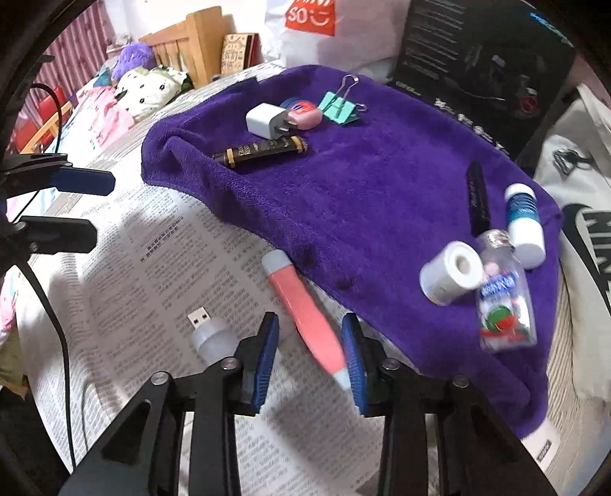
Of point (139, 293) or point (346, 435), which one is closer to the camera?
point (346, 435)

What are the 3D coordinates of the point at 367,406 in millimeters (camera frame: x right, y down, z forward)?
(18, 47, 64)

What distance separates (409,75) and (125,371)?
43.6cm

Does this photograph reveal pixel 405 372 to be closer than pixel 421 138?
Yes

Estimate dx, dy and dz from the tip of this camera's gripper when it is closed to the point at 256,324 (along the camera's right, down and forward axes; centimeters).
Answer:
(-3.3, 0.1, 0.0)

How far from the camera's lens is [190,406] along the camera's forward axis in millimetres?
63

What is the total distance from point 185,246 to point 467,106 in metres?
0.347

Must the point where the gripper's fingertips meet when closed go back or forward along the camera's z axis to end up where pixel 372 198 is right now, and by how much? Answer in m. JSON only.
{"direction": "forward", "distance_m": 0.035}

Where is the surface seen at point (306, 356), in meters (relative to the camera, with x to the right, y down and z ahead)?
(-0.002, 0.054, 0.122)

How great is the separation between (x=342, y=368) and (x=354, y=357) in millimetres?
29

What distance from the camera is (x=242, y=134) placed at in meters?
0.193

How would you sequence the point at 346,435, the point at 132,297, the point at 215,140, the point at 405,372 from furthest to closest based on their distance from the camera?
the point at 215,140
the point at 132,297
the point at 346,435
the point at 405,372

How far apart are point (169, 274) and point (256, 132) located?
5.56 inches

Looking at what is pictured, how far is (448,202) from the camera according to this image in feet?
0.546

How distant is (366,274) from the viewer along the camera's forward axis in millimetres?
105

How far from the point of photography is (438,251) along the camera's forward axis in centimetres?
14.7

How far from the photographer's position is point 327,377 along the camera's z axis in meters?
0.117

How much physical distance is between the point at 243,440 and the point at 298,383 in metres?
0.049

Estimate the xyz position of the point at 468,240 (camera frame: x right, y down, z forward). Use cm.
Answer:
(12.2, -1.5, 15.1)

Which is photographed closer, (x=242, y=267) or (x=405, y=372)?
(x=405, y=372)

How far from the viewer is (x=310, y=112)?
18.6 centimetres

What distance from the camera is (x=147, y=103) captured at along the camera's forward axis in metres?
0.623

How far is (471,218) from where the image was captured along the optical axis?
156mm

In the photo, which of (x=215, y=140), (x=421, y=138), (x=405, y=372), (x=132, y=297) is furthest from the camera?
(x=421, y=138)

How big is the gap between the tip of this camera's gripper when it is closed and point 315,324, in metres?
0.012

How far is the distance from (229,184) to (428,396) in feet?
0.475

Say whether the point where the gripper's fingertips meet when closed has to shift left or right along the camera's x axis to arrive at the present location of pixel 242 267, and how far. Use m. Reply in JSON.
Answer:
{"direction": "left", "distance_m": 0.044}
